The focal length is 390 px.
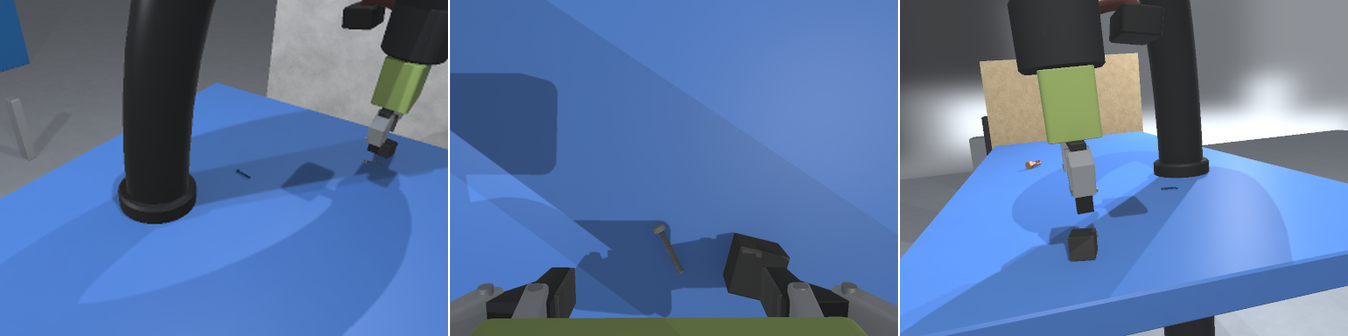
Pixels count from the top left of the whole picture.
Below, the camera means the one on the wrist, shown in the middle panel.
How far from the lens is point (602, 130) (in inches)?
6.83

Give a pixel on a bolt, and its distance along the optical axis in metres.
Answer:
(668,247), 0.176 metres

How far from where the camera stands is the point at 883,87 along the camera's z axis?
170mm

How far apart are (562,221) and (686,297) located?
0.225 feet

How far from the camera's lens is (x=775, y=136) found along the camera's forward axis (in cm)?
17.3

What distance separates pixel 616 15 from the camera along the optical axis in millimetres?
167

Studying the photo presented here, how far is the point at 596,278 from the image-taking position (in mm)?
182

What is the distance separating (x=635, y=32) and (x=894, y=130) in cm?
12.3

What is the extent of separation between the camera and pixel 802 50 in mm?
168

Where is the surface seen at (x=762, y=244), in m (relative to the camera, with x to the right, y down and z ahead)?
(0.039, 0.034, 0.169)

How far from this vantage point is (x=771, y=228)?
178mm

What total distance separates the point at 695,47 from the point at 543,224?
0.347 ft

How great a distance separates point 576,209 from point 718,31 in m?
0.102

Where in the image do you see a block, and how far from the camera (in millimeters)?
(750,264), 159 millimeters

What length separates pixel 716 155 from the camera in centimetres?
17.4

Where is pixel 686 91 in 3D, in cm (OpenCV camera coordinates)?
(0.5, -3.4, 17.1)
